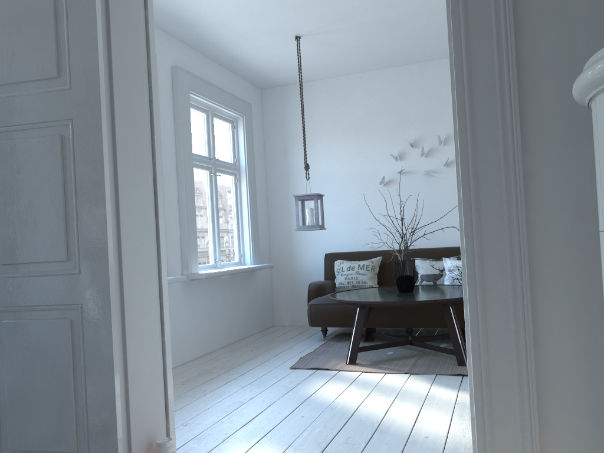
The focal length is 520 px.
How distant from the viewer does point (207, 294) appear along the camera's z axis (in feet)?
15.8

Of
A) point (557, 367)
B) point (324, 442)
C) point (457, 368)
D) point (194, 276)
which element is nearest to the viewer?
point (557, 367)

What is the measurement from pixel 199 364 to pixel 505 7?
11.9 ft

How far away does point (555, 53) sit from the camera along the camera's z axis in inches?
60.2

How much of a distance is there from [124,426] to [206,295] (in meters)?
2.78

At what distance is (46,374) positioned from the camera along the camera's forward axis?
204 cm

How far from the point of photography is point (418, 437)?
2494mm

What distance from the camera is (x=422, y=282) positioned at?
201 inches

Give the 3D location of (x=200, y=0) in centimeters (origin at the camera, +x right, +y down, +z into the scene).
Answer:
(-76, -176, 392)

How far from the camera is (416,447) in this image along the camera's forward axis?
2.37 metres

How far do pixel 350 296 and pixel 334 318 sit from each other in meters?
0.68

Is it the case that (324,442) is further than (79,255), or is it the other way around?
(324,442)

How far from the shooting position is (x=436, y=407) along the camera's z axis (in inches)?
115

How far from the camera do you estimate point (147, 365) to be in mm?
2178

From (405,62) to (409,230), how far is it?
5.85 ft

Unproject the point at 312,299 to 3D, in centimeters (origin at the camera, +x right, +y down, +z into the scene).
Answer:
(10, 62, 516)

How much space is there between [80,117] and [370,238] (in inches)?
162

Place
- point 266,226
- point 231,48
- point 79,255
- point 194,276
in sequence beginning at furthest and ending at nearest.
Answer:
point 266,226, point 231,48, point 194,276, point 79,255

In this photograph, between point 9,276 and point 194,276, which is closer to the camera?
point 9,276

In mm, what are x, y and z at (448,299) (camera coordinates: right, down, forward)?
(1044, 450, 3725)

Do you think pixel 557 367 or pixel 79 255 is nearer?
pixel 557 367

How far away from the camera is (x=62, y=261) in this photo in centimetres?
204

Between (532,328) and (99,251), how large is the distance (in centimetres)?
153
